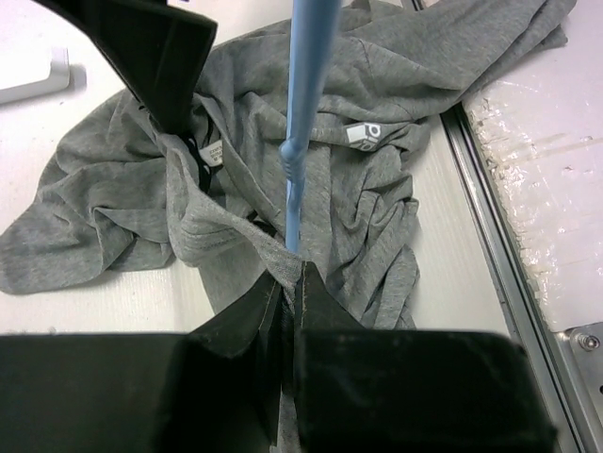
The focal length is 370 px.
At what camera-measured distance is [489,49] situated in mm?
283

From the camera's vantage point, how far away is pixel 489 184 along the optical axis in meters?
0.27

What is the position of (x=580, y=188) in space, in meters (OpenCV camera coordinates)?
(0.204, -0.031, 0.262)

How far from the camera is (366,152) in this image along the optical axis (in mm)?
256

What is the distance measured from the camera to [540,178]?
0.27m

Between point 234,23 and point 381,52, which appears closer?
point 381,52

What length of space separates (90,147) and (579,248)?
37.1 cm

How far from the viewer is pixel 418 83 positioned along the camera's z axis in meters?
0.26

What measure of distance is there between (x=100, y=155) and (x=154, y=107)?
0.09m

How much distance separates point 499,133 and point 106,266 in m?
0.32

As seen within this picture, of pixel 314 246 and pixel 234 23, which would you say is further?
pixel 234 23

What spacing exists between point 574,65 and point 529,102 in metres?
0.05

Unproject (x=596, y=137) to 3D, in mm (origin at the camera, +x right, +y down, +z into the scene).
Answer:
(223, -72, 271)

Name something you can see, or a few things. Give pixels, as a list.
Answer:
- hanger (306, 95)

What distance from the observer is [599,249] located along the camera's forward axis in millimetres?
250

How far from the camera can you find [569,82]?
28.5 cm

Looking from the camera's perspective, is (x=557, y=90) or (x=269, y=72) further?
(x=557, y=90)

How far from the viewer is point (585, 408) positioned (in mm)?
227
